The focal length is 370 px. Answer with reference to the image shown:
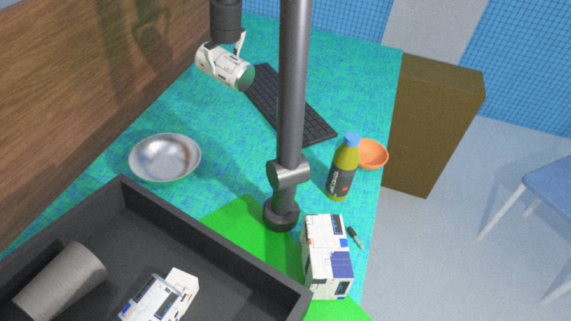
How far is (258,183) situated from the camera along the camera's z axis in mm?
785

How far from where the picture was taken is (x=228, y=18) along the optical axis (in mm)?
687

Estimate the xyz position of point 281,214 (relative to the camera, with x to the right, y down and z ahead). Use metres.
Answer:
(-0.008, 0.099, 0.681)

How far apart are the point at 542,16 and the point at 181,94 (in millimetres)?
2278

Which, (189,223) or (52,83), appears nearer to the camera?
(189,223)

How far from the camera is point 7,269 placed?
0.529 metres

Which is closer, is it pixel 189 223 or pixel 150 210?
pixel 189 223

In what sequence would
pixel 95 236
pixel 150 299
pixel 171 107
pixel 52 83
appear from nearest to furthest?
1. pixel 150 299
2. pixel 95 236
3. pixel 52 83
4. pixel 171 107

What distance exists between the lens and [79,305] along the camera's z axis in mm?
566

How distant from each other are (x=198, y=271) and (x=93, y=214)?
204 millimetres

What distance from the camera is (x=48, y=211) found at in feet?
2.235

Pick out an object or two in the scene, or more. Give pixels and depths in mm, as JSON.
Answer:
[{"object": "plug", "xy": [354, 236], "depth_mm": 704}, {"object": "box", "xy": [325, 256], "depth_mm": 588}, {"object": "bowl", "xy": [371, 154], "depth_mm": 879}]

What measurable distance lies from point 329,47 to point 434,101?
0.681 meters

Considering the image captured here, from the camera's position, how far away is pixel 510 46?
2355 mm

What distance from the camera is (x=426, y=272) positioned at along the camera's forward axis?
1.748 m

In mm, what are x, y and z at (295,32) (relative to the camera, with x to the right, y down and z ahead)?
(12, -162, 467)

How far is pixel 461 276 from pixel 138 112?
1586 mm

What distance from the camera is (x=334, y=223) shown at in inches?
25.07
